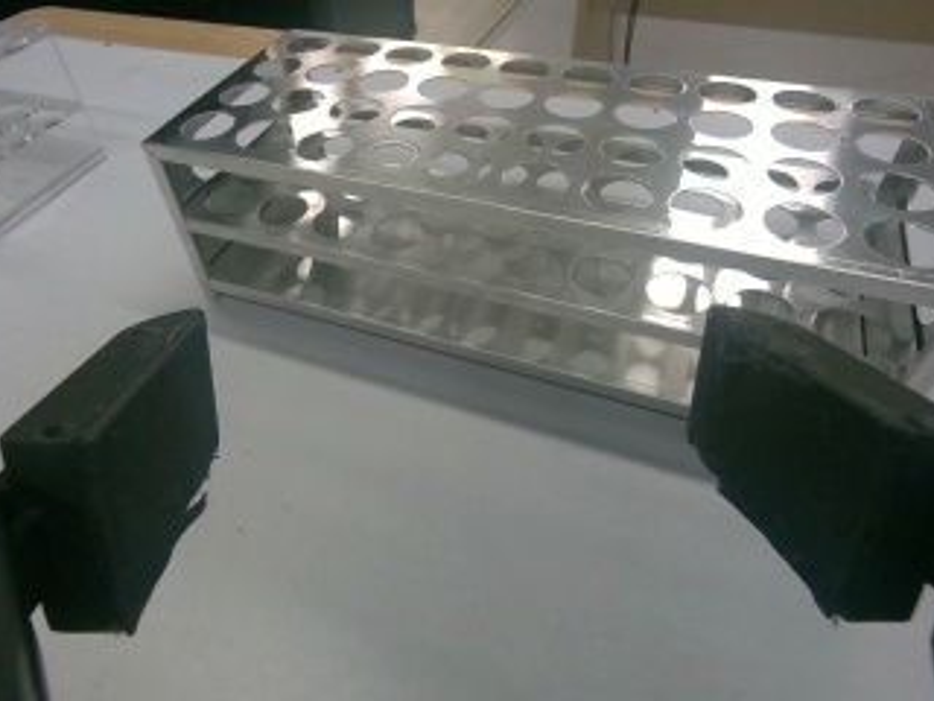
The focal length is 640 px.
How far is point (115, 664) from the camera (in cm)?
16.9
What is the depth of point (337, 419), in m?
0.223
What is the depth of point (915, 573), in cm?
6.9
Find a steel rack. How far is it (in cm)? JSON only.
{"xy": [579, 220], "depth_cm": 16.9}
